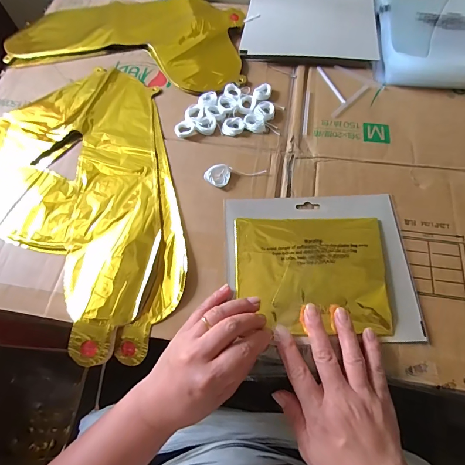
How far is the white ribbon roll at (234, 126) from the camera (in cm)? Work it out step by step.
Opposite edges: (221, 127), (244, 127)
Real size: about 3.2 cm
Size in pixels = 244 - 221 = 23 px
Focal length: about 330 px
Depth = focal length * real size / size in pixels = 330 * 3.2 / 23 = 45.9 cm
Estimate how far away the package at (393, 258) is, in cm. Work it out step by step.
Opposite edges: (227, 269), (410, 269)
Real size: about 20.0 cm
Size in pixels = 410 - 227 = 183 px
Depth = focal length * real size / size in pixels = 330 * 20.0 / 183 = 36.1 cm
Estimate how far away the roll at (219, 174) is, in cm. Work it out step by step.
Opposite edges: (203, 175), (230, 175)
Real size: about 3.4 cm
Size in pixels = 230 - 203 = 27 px
Depth = focal length * real size / size in pixels = 330 * 3.4 / 27 = 41.6 cm
